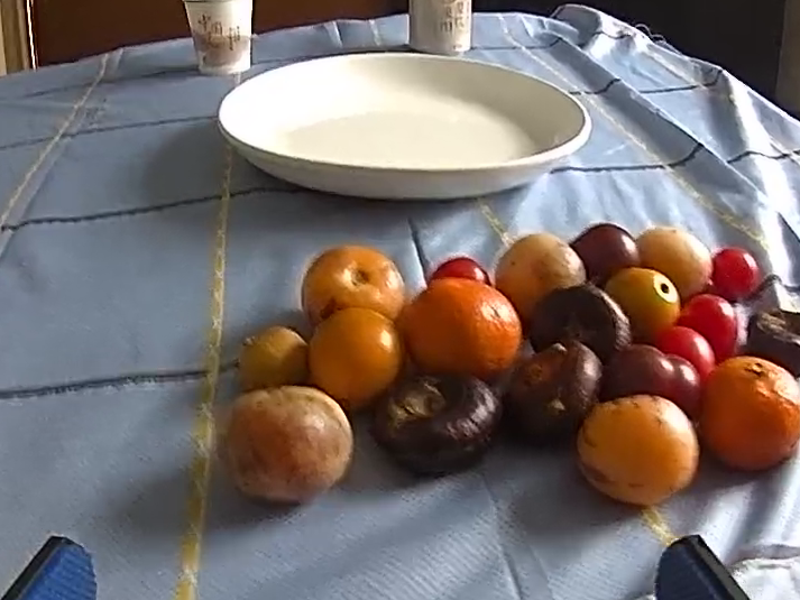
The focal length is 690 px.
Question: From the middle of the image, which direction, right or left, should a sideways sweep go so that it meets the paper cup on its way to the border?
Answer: left

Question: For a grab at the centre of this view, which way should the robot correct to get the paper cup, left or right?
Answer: left

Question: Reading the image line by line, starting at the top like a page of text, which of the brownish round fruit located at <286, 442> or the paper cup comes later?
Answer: the brownish round fruit

